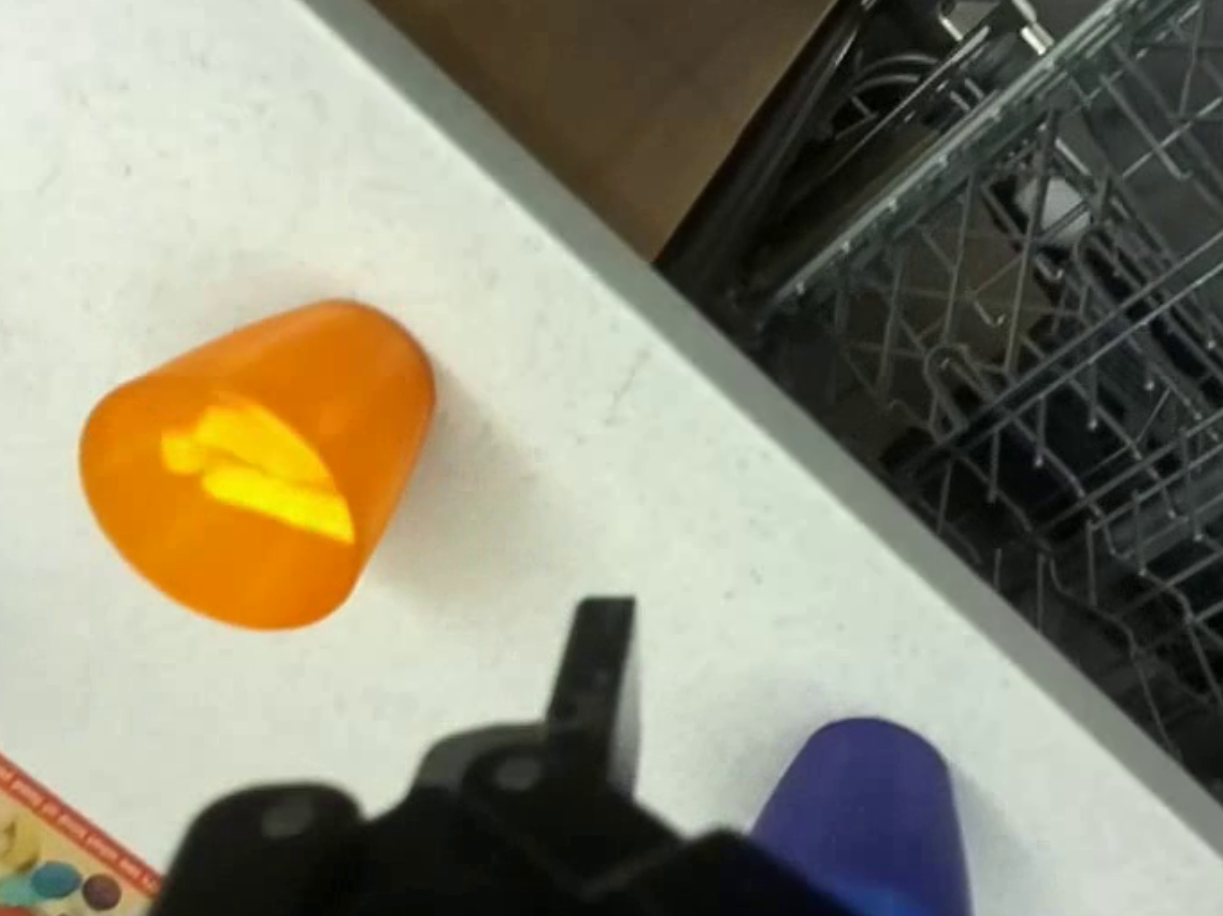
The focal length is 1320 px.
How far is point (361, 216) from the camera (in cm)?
37.3
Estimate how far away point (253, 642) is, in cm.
47.2
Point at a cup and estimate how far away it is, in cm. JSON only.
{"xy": [867, 820], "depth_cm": 37.4}
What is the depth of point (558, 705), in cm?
12.9
